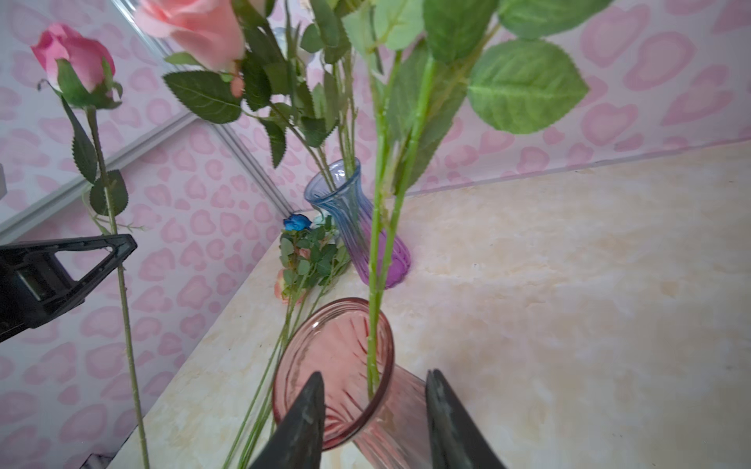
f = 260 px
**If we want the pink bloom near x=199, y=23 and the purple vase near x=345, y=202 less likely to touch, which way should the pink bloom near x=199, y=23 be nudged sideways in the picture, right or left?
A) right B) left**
B) left

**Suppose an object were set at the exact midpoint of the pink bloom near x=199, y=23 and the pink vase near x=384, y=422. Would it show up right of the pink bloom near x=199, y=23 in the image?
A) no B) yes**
B) yes

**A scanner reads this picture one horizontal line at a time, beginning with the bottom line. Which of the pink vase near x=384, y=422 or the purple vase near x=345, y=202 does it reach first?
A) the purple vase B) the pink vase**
B) the pink vase

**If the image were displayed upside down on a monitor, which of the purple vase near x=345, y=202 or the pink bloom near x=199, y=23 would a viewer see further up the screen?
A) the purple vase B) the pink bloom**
A) the purple vase

